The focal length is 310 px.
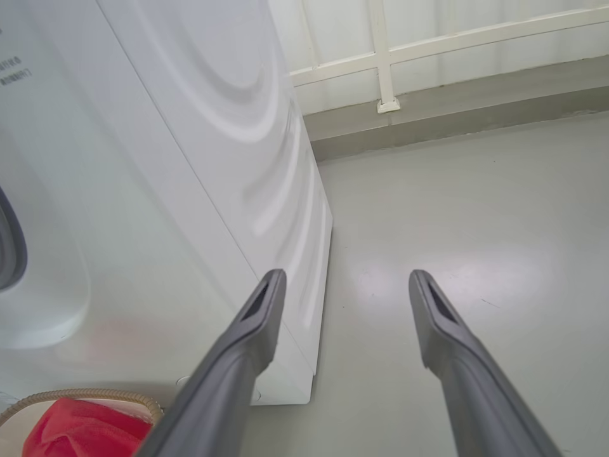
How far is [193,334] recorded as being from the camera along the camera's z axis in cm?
31.9

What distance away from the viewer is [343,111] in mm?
1066

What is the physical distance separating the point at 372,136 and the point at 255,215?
2.290 feet

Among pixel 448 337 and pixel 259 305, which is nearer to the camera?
pixel 448 337

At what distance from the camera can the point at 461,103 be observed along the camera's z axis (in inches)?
34.53

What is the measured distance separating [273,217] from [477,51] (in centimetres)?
95.3

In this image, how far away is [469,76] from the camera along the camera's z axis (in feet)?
3.17

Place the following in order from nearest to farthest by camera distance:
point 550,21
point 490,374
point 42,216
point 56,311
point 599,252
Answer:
1. point 490,374
2. point 42,216
3. point 56,311
4. point 599,252
5. point 550,21

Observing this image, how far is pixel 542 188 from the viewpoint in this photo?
0.62 m

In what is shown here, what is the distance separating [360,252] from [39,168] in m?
0.54

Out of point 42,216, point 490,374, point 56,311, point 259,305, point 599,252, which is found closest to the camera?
point 490,374

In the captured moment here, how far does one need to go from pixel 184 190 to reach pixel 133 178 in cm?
4.0

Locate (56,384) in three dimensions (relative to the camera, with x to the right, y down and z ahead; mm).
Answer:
(-351, 222, 461)

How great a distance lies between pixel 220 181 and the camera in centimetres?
28.4

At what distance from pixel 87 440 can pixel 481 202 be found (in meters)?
0.76

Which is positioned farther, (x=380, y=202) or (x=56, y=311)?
(x=380, y=202)

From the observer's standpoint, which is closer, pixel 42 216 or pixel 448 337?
pixel 448 337

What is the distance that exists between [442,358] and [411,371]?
42.2cm

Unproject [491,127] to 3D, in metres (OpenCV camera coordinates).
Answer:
(0.546, -0.294, 0.849)

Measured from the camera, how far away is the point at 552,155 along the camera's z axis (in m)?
0.69

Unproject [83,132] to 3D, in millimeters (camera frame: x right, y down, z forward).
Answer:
(-123, -54, 182)

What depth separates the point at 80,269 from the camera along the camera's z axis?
0.30 meters

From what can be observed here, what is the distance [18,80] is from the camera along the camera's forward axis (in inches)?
6.58
